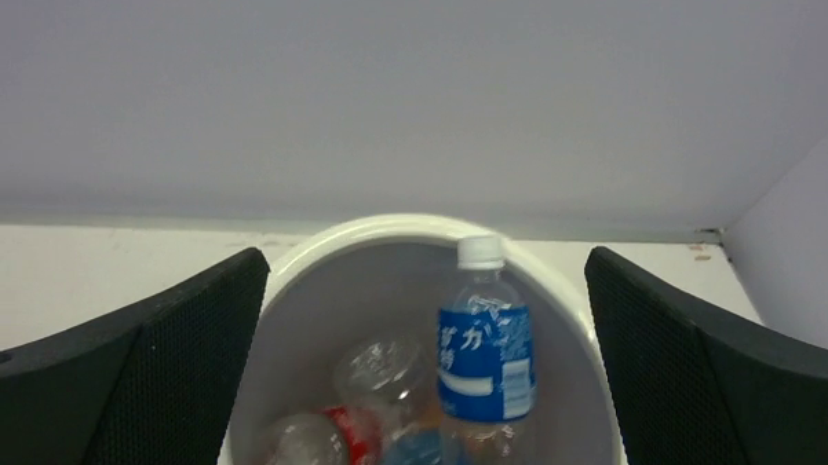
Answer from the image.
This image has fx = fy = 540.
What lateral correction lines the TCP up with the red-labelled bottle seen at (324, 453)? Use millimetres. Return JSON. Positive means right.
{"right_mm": -80}

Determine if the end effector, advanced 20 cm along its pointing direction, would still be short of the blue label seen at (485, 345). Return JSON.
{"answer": false}

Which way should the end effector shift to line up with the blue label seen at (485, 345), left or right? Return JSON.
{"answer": "right"}

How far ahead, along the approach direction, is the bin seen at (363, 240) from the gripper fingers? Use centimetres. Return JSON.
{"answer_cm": 13.9}

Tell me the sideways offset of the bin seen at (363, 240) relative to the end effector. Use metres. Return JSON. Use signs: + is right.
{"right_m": -0.049}

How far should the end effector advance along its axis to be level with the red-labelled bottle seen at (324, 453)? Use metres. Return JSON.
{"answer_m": 0.036}

